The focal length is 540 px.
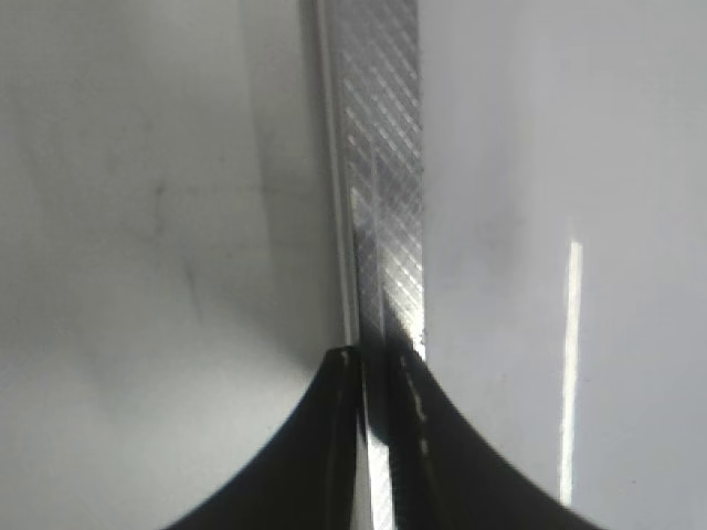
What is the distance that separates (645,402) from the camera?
144mm

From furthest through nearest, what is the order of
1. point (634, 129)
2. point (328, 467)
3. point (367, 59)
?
point (634, 129) → point (367, 59) → point (328, 467)

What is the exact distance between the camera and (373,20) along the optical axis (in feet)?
0.313

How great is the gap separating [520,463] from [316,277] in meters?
0.074

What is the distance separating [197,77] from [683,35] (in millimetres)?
106

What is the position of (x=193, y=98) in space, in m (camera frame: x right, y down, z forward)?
(-0.029, -0.027, 0.100)

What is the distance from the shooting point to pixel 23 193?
9.7cm

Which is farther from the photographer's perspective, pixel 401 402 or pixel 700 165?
pixel 700 165

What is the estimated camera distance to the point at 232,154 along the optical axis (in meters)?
0.105

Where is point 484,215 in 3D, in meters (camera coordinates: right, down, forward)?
(0.027, -0.007, 0.114)

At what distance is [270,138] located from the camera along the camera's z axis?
101mm

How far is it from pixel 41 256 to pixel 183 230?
0.083 feet

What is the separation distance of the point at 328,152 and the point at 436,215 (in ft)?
0.085

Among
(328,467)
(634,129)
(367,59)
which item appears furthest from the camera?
(634,129)

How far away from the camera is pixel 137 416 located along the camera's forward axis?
11.5 cm

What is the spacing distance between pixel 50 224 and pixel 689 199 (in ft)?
0.448

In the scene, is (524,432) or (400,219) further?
(524,432)

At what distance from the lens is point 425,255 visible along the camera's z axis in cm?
11.3

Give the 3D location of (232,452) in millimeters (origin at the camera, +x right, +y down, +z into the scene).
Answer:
(-27, 46, 124)

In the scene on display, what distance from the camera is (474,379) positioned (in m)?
0.127

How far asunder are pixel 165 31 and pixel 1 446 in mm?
87

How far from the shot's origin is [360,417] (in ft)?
0.377
